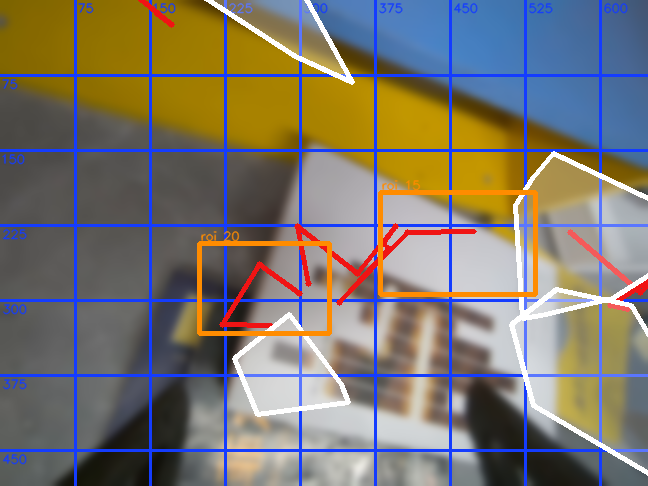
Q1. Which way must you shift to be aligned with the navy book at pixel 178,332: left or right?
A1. Left.

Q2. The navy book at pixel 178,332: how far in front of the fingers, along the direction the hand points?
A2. 3.5 inches.

